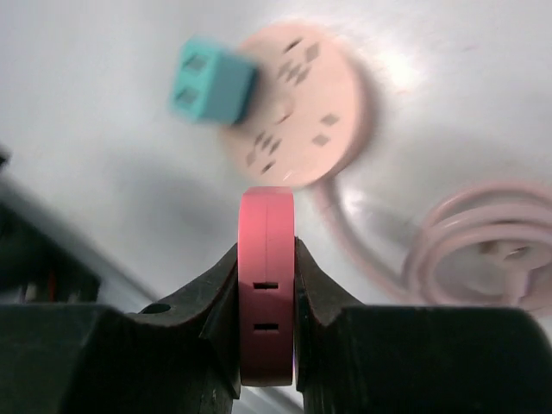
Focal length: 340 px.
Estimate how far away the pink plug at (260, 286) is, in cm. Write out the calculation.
Physical span: about 1.6 cm
Edges: (238, 286), (293, 286)
Apparent span = 293 - 238 = 55 px
Distance = focal length * physical span / apparent span = 340 * 1.6 / 55 = 9.9 cm
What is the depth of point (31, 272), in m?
0.371
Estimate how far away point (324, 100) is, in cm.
19.6
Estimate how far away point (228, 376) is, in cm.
9.7
